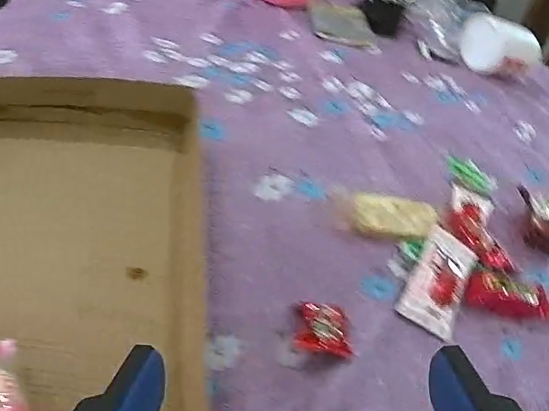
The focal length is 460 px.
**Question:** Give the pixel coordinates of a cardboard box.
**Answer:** [195, 252]

